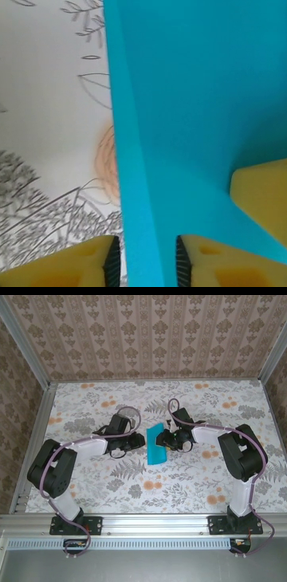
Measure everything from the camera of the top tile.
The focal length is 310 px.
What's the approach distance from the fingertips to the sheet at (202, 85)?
Estimated 0.068 meters.
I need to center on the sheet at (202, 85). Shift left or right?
Pretty sure it's right.
